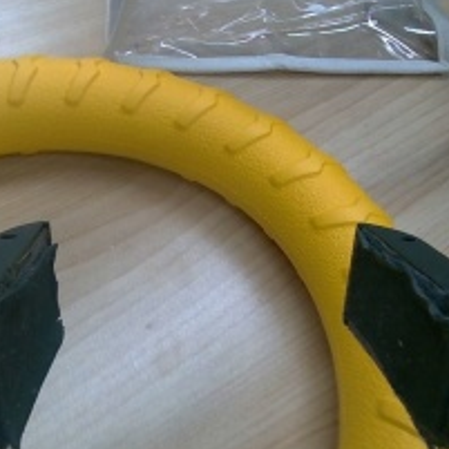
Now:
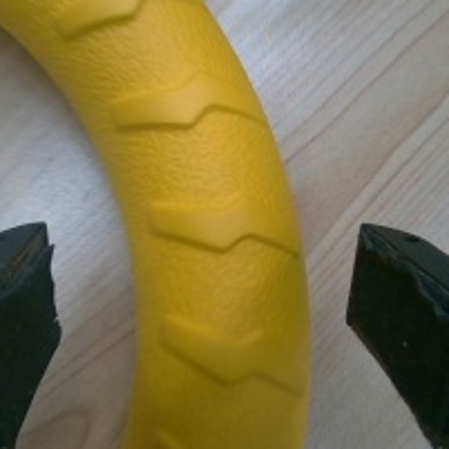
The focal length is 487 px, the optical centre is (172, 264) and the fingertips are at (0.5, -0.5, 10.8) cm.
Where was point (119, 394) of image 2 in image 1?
out of view
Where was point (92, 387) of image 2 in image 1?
out of view
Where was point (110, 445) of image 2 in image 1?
out of view
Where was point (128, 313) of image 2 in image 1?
[323, 411]
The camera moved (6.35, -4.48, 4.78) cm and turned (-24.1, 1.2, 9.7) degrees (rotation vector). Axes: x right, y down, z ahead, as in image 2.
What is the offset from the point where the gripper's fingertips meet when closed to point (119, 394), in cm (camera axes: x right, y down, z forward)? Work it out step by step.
Match in image 1: out of view, so can't triangulate
Estimated depth ≈ 13.6 cm
Right of the camera = (x - centre x) × depth / focal length = (119 - 172) × 13.6 / 487 = -1.5 cm
Down from the camera = (y - centre y) × depth / focal length = (394 - 264) × 13.6 / 487 = 3.6 cm
Offset = (right, down, depth) - fingertips = (-1.5, 3.6, 13.6) - (0.5, -0.5, 10.8) = (-2.0, 4.1, 2.8) cm
Between the fingers? no
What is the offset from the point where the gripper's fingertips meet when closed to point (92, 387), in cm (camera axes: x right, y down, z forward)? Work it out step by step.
Match in image 1: out of view, so can't triangulate
Estimated depth ≈ 13.6 cm
Right of the camera = (x - centre x) × depth / focal length = (92 - 172) × 13.6 / 487 = -2.2 cm
Down from the camera = (y - centre y) × depth / focal length = (387 - 264) × 13.6 / 487 = 3.4 cm
Offset = (right, down, depth) - fingertips = (-2.2, 3.4, 13.6) - (0.5, -0.5, 10.8) = (-2.7, 3.9, 2.8) cm
Between the fingers? no
